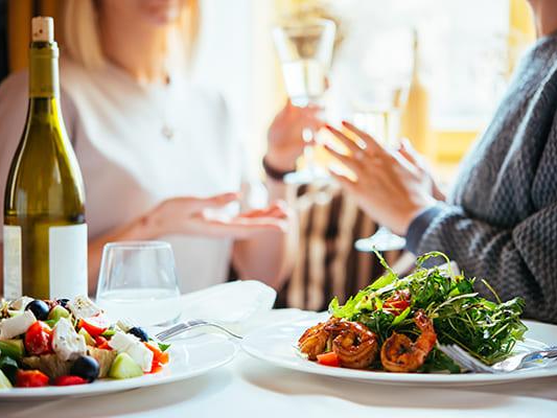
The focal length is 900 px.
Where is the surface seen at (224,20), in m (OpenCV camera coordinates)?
(-0.21, -0.72, 3.44)

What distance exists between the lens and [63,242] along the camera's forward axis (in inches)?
41.5

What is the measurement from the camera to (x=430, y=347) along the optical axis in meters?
0.84

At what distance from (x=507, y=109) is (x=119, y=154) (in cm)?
93

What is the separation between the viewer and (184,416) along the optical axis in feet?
2.49

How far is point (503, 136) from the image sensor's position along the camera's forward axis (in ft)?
4.51

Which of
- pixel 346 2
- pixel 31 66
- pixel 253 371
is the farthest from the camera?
pixel 346 2

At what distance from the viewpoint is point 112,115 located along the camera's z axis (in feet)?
6.74

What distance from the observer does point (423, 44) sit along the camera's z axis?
3.39 metres

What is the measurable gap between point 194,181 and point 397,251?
2.30ft

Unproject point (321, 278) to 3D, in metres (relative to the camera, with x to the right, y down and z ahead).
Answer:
(0.13, 0.21, 2.74)

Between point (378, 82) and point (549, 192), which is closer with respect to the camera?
point (549, 192)

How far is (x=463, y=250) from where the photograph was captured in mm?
1307

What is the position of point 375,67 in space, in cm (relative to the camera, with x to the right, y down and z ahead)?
(18, -26, 167)

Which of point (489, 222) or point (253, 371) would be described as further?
point (489, 222)

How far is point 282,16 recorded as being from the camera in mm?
3362

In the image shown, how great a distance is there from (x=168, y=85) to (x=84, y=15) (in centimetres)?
28

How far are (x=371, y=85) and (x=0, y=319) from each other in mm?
926

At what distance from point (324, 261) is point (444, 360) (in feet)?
6.29

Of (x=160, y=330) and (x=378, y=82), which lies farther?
(x=378, y=82)

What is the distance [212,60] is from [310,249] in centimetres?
103

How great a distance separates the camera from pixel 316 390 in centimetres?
85

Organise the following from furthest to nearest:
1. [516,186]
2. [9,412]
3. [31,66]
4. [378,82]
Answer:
1. [378,82]
2. [516,186]
3. [31,66]
4. [9,412]
